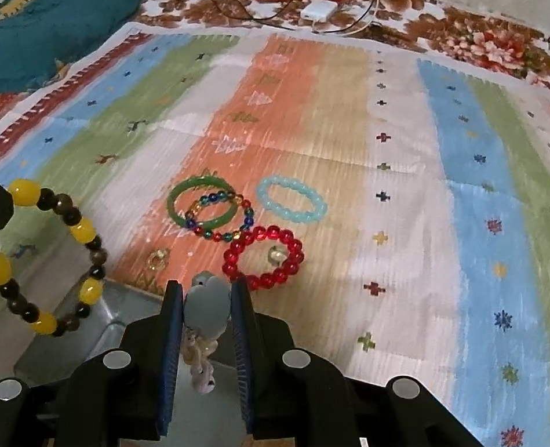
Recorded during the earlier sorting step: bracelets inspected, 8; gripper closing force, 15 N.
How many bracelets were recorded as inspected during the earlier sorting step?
The record states that 8 bracelets were inspected.

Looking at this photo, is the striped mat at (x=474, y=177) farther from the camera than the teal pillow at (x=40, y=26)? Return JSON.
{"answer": false}

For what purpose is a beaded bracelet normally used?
Adorning the wrist

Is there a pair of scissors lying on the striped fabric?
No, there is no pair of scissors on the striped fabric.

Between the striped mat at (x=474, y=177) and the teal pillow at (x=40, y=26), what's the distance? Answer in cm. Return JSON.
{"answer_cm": 89.0}

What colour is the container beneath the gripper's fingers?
The container is grey.

